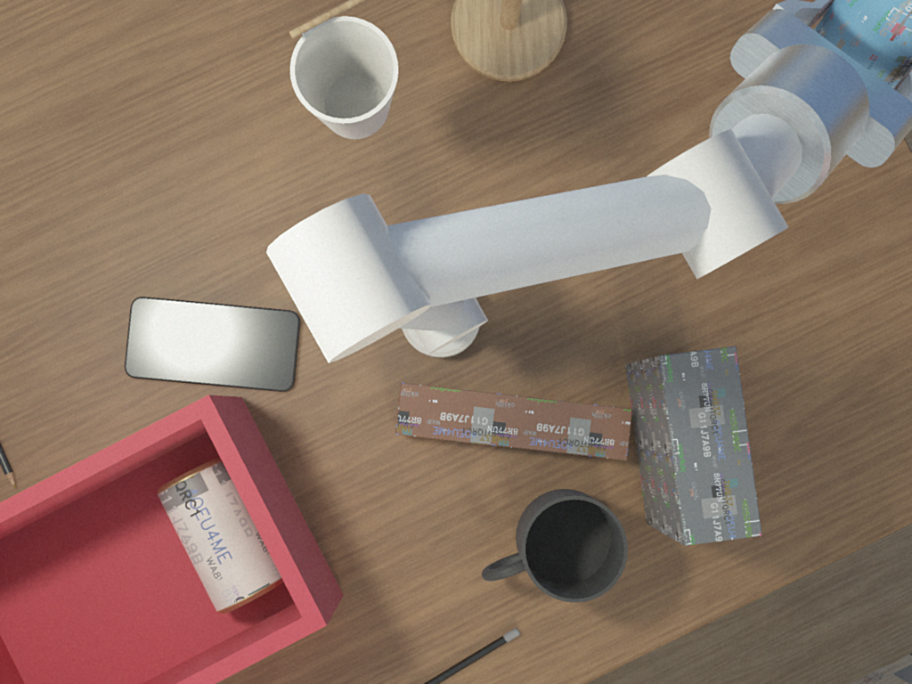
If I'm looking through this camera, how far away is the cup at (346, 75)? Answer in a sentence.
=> The camera is 1.04 m from the cup at (346, 75).
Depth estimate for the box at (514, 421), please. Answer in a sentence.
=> That's 1.19 m.
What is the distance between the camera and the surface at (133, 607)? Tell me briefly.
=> Maybe 1.22 m.
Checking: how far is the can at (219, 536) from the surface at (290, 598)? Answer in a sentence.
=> The distance is about 0.10 m.
